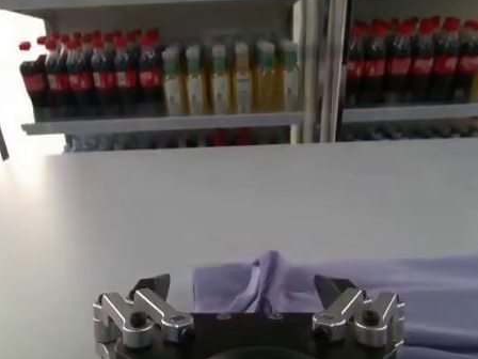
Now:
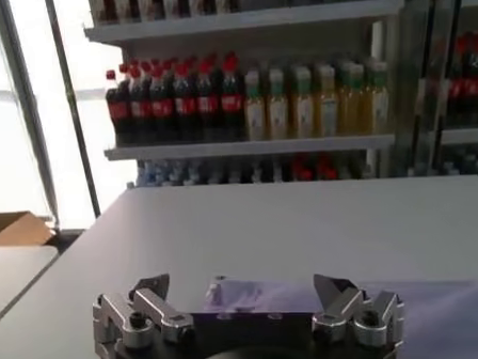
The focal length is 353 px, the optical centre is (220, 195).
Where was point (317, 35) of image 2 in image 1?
[240, 15]
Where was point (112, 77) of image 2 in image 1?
[26, 48]
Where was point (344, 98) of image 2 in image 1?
[258, 77]
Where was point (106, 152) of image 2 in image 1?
[23, 126]
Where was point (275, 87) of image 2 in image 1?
[192, 63]
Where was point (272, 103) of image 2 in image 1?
[189, 79]
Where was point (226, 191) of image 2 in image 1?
[110, 157]
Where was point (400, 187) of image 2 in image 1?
[268, 152]
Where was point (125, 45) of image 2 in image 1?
[47, 17]
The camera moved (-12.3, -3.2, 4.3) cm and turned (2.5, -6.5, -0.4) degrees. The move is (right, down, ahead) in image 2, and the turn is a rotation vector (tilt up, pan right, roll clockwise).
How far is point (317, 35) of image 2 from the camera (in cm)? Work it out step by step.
Match in image 1: (240, 15)
Lens distortion: small
Without the rotation = (240, 15) rotated by (-2.5, 6.5, 0.4) degrees = (281, 32)
Parallax in x = 281 - 317 = -36 px
Pixels from centre = 281 - 220 = 61 px
Depth = (focal length * move right - pixels from centre * move ahead) / parallax = (353 * (-12.3) - 61 * 4.3) / (-36) = (-4341.9 - 262.3) / (-36) = -4604.2 / (-36) = 127.9 cm
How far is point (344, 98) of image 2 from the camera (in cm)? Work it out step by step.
Match in image 1: (258, 77)
Lens distortion: small
Without the rotation = (258, 77) rotated by (-2.5, 6.5, 0.4) degrees = (299, 92)
Parallax in x = 299 - 344 = -45 px
Pixels from centre = 299 - 220 = 79 px
Depth = (focal length * move right - pixels from centre * move ahead) / parallax = (353 * (-12.3) - 79 * 4.3) / (-45) = (-4341.9 - 339.7) / (-45) = -4681.6 / (-45) = 104.0 cm
